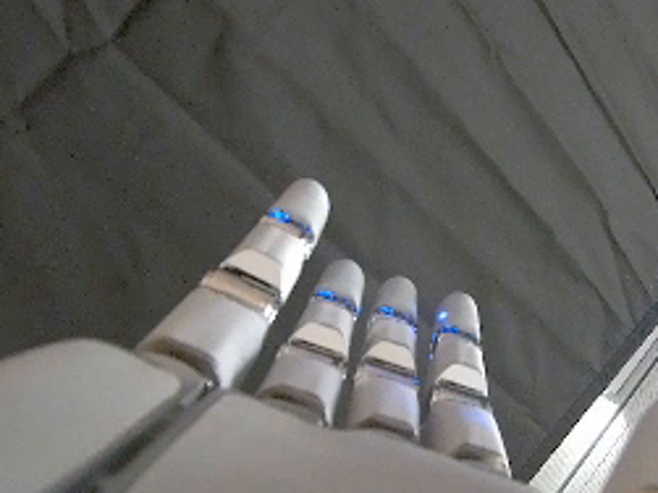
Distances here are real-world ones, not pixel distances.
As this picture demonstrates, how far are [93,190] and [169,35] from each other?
0.501ft

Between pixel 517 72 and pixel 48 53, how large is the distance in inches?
18.93

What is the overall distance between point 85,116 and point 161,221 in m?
0.107

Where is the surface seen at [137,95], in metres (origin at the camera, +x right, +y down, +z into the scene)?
(-0.166, -0.128, 0.626)

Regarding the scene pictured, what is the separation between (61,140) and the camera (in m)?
0.622

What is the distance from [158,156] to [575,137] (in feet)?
1.659

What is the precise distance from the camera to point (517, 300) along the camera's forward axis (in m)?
0.791

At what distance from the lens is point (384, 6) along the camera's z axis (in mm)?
659

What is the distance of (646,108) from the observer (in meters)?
0.767

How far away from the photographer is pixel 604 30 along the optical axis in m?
0.731

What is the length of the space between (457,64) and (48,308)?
48.7cm

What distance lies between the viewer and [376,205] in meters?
0.711

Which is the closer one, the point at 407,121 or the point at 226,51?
the point at 226,51

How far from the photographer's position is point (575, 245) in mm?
790

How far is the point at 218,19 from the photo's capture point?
625 mm

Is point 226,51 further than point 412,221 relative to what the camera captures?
No

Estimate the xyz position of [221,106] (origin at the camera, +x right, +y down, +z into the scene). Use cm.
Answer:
(-9.7, -12.8, 64.5)

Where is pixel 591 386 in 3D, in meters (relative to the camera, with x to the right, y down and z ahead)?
(0.420, 0.210, 0.859)

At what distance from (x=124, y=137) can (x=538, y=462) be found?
699 mm

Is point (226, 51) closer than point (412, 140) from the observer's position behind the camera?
Yes

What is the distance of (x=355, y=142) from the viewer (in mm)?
687
